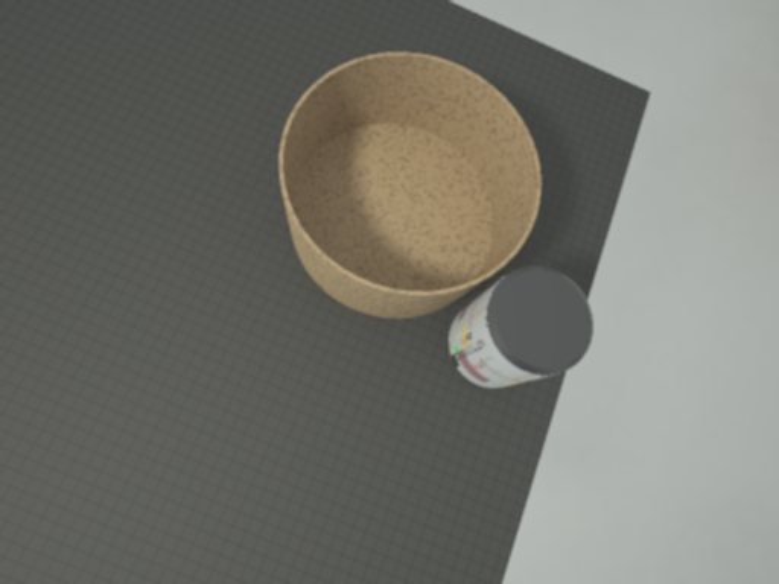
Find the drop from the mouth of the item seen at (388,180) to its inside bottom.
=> 8.8 centimetres
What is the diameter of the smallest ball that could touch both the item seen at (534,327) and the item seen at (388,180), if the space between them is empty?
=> 0.6 centimetres
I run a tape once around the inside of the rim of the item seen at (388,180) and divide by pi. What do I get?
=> 18.4 centimetres
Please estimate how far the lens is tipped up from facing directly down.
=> 17°
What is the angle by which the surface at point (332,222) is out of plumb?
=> 90°
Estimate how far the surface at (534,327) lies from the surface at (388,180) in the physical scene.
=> 19.8 centimetres
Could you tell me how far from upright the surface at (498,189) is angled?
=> 3°
